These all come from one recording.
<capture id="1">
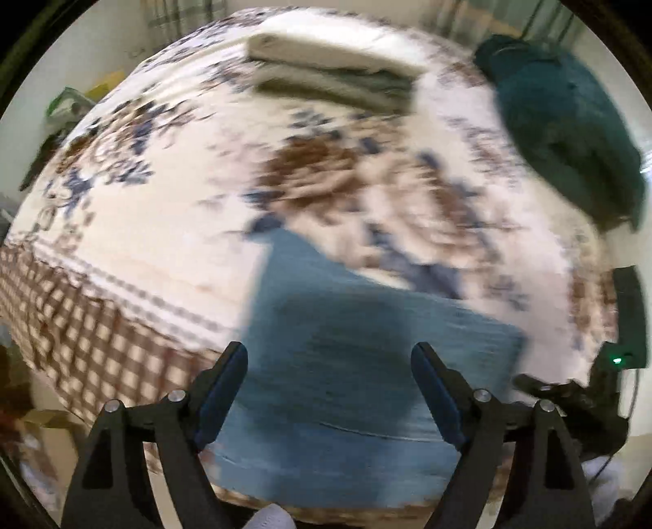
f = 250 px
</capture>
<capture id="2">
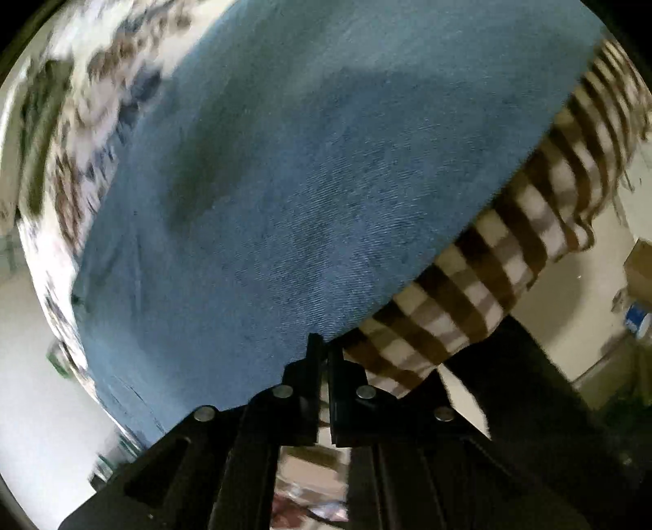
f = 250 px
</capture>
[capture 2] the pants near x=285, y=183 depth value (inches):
4
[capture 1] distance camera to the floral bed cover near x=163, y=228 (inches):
9
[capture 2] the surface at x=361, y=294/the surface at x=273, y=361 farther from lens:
surface at x=273, y=361
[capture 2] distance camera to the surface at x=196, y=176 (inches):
5
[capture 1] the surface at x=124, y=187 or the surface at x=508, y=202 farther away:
surface at x=508, y=202
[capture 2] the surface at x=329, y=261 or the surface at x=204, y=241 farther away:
surface at x=204, y=241
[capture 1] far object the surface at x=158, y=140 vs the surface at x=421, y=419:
surface at x=158, y=140
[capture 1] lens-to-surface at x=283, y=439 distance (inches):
8
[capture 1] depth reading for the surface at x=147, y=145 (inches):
11
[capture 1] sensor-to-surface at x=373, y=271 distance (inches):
10
